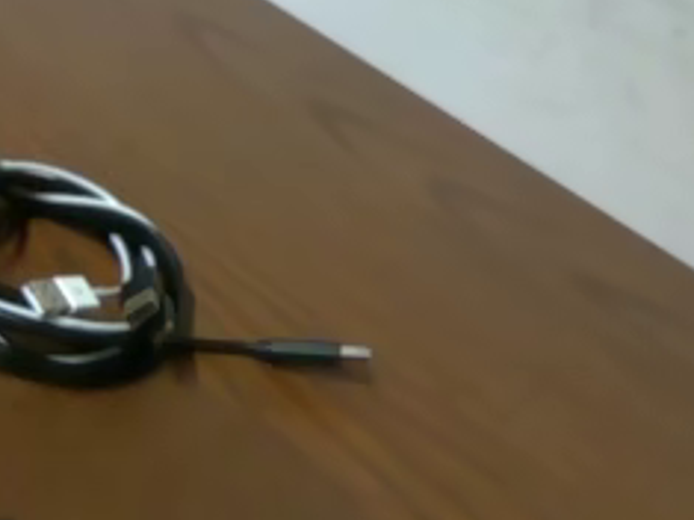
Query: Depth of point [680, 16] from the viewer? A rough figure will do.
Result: 56 cm, roughly.
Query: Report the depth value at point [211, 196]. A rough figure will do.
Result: 48 cm or so.
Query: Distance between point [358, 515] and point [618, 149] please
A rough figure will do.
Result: The distance is about 36 cm.
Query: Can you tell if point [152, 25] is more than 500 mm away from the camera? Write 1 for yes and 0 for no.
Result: 1
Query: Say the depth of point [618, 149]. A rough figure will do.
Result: Roughly 61 cm from the viewpoint.
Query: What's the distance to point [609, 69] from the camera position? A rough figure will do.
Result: I'd say 60 cm.
